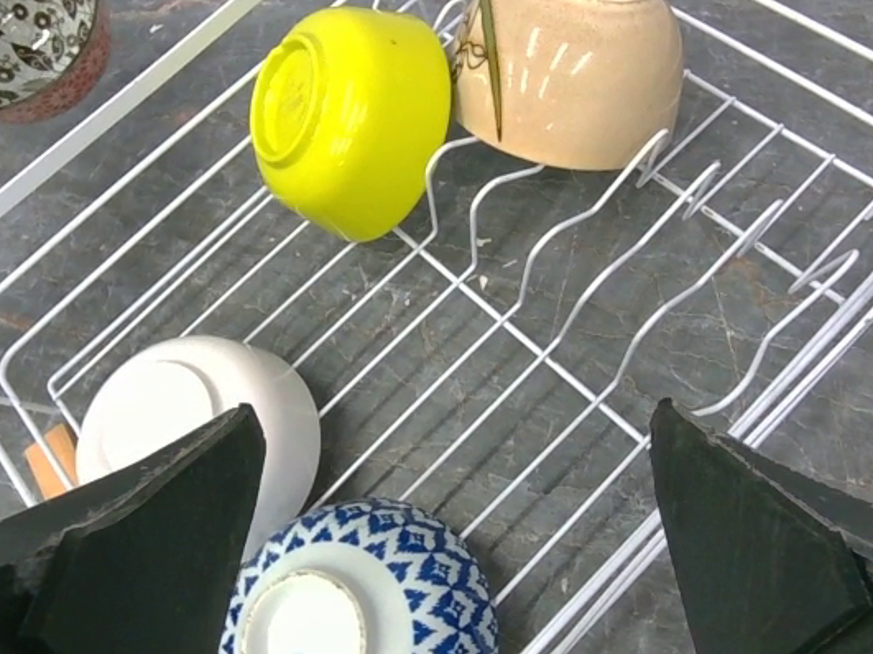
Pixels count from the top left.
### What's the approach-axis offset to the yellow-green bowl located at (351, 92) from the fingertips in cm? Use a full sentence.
The yellow-green bowl located at (351, 92) lies ahead of the gripper tips, along the gripper axis, by 18.7 centimeters.

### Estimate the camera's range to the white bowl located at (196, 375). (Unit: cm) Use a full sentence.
Relative to the camera, the white bowl located at (196, 375) sits at a depth of 29.8 centimeters.

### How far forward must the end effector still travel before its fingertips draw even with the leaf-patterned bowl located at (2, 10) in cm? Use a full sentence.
In the gripper's forward direction, the gap from the tips to the leaf-patterned bowl located at (2, 10) measures 31.1 centimeters.

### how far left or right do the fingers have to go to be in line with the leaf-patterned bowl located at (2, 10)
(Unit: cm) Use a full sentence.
Taken left-right from the claw, the leaf-patterned bowl located at (2, 10) is located 25.6 centimeters to the left.

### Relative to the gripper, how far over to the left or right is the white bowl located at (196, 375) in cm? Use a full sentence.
To be in line with the white bowl located at (196, 375), the fingertips should slide 11.0 centimeters to the left.

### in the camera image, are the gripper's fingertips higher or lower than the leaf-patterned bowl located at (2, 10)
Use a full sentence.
In the camera image, the gripper's fingertips appear lower than the leaf-patterned bowl located at (2, 10).

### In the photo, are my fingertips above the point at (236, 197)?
No.

